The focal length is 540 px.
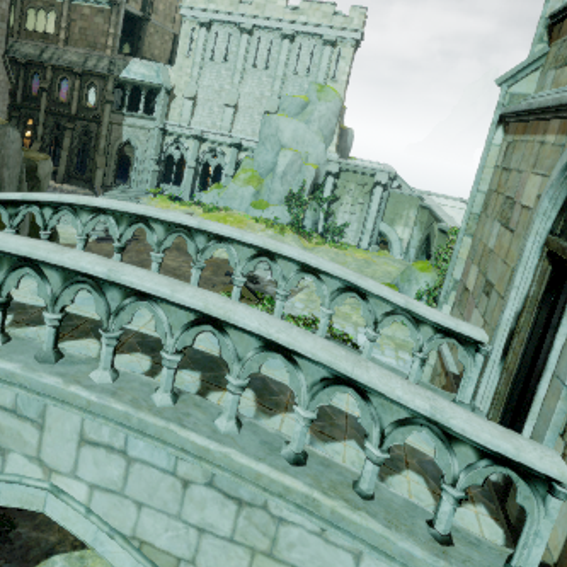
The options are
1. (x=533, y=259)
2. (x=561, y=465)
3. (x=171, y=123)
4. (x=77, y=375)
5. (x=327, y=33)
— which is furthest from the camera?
(x=171, y=123)

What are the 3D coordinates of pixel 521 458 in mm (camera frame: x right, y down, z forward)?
(1818, 1342, 4973)

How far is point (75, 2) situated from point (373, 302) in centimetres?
4126

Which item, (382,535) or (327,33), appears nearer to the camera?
(382,535)

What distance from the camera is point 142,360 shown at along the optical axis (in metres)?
6.74

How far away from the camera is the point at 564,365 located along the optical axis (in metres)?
6.10

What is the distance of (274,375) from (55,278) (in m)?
3.34

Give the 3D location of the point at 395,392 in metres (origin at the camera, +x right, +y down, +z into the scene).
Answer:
(0.88, 0.87, 4.98)

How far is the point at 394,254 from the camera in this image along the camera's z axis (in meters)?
42.7

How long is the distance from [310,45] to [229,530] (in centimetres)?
3982

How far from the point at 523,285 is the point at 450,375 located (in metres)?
2.72

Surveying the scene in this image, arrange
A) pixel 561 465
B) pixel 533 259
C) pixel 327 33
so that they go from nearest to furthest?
1. pixel 561 465
2. pixel 533 259
3. pixel 327 33

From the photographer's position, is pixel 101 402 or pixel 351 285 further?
pixel 351 285

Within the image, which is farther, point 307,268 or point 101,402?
point 307,268

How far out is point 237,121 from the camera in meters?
41.5

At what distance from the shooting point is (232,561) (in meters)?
5.59

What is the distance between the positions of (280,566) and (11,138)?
43.1 feet

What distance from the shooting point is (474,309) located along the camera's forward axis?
1011 centimetres

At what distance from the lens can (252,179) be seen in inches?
1612

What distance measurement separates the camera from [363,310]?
8196mm

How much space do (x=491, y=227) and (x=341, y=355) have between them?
20.2 ft

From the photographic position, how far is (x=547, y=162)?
811cm

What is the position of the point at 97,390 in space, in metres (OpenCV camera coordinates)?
(-1.85, 1.04, 5.29)
